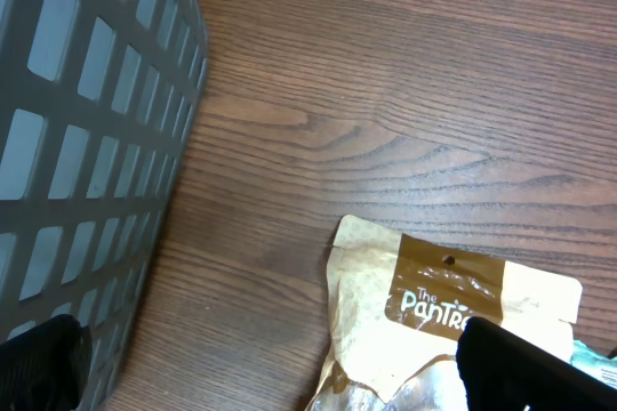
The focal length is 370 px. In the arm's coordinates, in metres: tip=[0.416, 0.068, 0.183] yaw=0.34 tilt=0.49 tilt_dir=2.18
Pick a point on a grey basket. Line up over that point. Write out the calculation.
Grey basket: at (48, 87)
Going straight down, the gripper lands at: (295, 256)
Error right in the picture ≈ -0.065 m
Error up in the picture ≈ 0.070 m
Picture right, in the arm's axes = (cos(yaw), sin(yaw)) = (cos(0.34), sin(0.34)) = (0.943, 0.333)
Picture up, in the arm's axes = (-sin(yaw), cos(yaw)) = (-0.333, 0.943)
Move = error right × picture right + error up × picture up = -0.065 × (0.943, 0.333) + 0.070 × (-0.333, 0.943) = (-0.085, 0.044) m
Target = tip + move = (0.416, 0.068) + (-0.085, 0.044) = (0.331, 0.112) m
Length of the move = √((-0.085)² + 0.044²) = 0.096 m
Lined up before the move (within 0.02 m)? 0.096 ≥ 0.02, so no
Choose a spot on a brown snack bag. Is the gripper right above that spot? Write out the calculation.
Brown snack bag: at (411, 285)
Going straight down, the gripper lands at: (295, 256)
Error right in the picture ≈ 0.078 m
Error up in the picture ≈ -0.015 m
Picture right, in the arm's axes = (cos(yaw), sin(yaw)) = (cos(0.34), sin(0.34)) = (0.943, 0.333)
Picture up, in the arm's axes = (-sin(yaw), cos(yaw)) = (-0.333, 0.943)
Move = error right × picture right + error up × picture up = 0.078 × (0.943, 0.333) + (-0.015) × (-0.333, 0.943) = (0.079, 0.012) m
Target = tip + move = (0.416, 0.068) + (0.079, 0.012) = (0.495, 0.080) m
Length of the move = √(0.079² + 0.012²) = 0.080 m
Lined up (within 0.02 m)? 0.080 ≥ 0.02, so no
